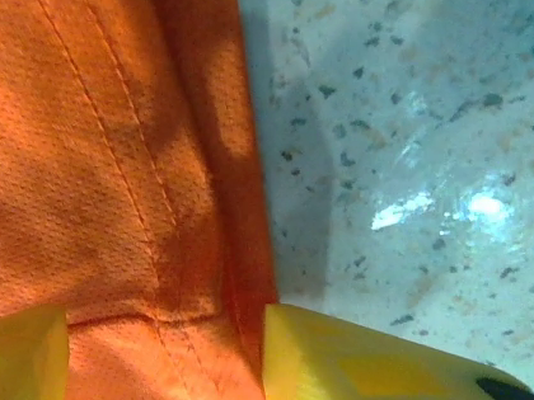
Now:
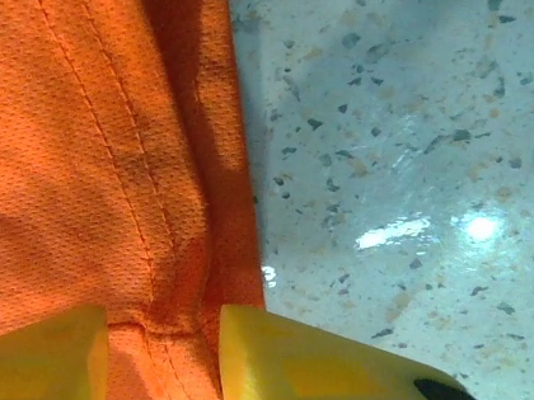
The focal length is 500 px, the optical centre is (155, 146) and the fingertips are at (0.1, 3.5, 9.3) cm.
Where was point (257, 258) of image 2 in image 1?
[266, 240]
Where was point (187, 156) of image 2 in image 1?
[188, 125]
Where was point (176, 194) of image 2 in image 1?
[177, 168]
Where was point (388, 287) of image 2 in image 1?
[408, 270]
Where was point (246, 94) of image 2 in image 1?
[250, 59]
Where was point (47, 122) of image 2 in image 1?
[29, 91]
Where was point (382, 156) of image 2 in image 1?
[402, 126]
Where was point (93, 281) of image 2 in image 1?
[88, 268]
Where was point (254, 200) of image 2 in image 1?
[262, 175]
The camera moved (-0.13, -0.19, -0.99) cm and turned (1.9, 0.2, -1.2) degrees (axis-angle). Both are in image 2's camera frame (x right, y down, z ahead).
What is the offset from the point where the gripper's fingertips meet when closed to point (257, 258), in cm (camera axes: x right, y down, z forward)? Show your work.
Match in image 1: (266, 240)
Lens distortion: small
Without the rotation = (266, 240) rotated by (-1.9, -0.2, 1.2) degrees = (263, 260)
Parallax in x = 263 - 257 = 6 px, too small to triangulate
Depth by eye ~ 10.5 cm
Right of the camera = (x - centre x) * depth / focal length = (257 - 155) * 10.5 / 500 = 2.1 cm
Down from the camera = (y - centre y) * depth / focal length = (258 - 146) * 10.5 / 500 = 2.4 cm
Offset = (right, down, depth) - fingertips = (2.1, 2.4, 10.5) - (0.1, 3.5, 9.3) = (2.0, -1.1, 1.2) cm
If I closed now, would that point be between the fingertips? no
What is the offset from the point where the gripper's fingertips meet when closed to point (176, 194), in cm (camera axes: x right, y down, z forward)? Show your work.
Match in image 1: (177, 168)
Lens distortion: small
Without the rotation = (177, 168) rotated by (-1.9, -0.2, 1.2) degrees = (175, 185)
Parallax in y = 185 - 194 = -9 px, too small to triangulate
Depth by eye ~ 10.0 cm
Right of the camera = (x - centre x) * depth / focal length = (176 - 155) * 10.0 / 500 = 0.4 cm
Down from the camera = (y - centre y) * depth / focal length = (194 - 146) * 10.0 / 500 = 1.0 cm
Offset = (right, down, depth) - fingertips = (0.4, 1.0, 10.0) - (0.1, 3.5, 9.3) = (0.3, -2.5, 0.7) cm
If I closed now, would that point be between the fingertips? no
